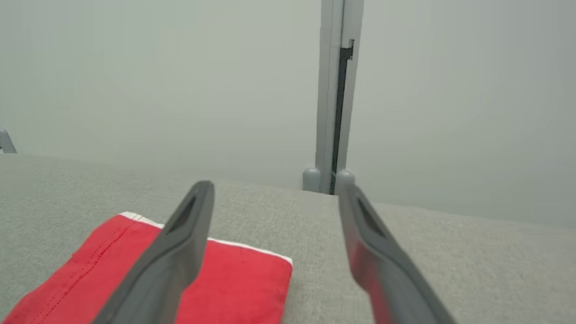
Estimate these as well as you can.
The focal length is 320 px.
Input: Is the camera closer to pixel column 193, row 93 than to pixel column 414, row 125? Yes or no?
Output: no
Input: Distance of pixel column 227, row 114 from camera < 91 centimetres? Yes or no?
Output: yes
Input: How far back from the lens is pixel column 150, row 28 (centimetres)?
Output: 62.1
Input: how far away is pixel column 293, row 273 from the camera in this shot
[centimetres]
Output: 26.2
